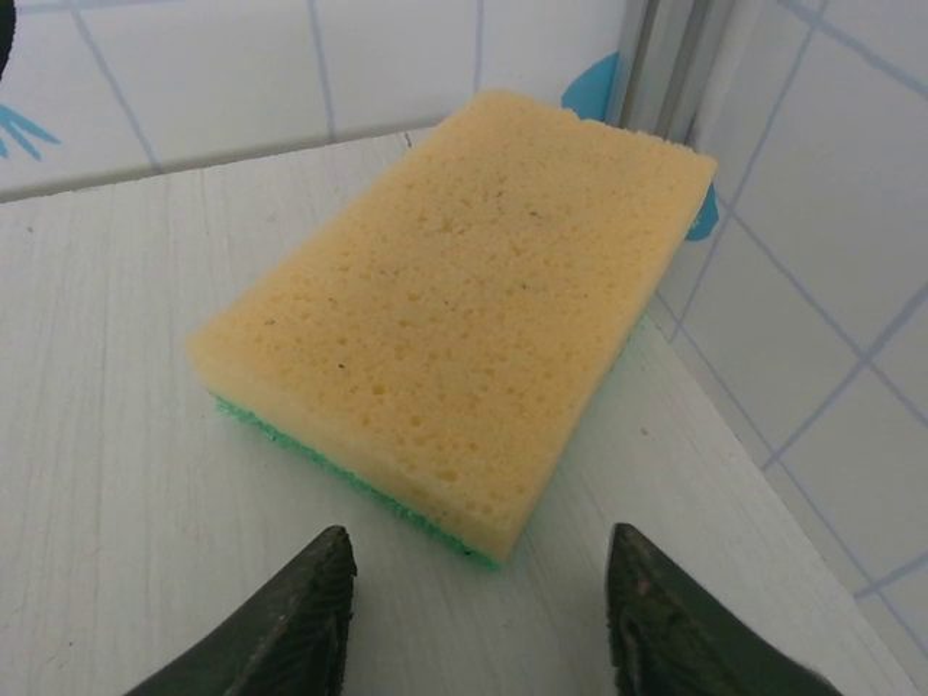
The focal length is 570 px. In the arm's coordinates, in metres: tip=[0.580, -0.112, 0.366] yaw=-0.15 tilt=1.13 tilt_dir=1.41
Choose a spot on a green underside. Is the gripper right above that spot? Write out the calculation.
Green underside: at (229, 409)
Where the gripper would land: (481, 556)
Error right in the picture ≈ -0.051 m
Error up in the picture ≈ 0.029 m
Picture right, in the arm's axes = (cos(yaw), sin(yaw)) = (cos(-0.15), sin(-0.15)) = (0.989, -0.149)
Picture up, in the arm's axes = (-sin(yaw), cos(yaw)) = (0.149, 0.989)
Move = error right × picture right + error up × picture up = -0.051 × (0.989, -0.149) + 0.029 × (0.149, 0.989) = (-0.046, 0.036) m
Goal = tip + move = (0.580, -0.112) + (-0.046, 0.036) = (0.534, -0.076) m
Distance to move = √((-0.046)² + 0.036²) = 0.058 m
Lined up (within 0.02 m)? 0.058 ≥ 0.02, so no
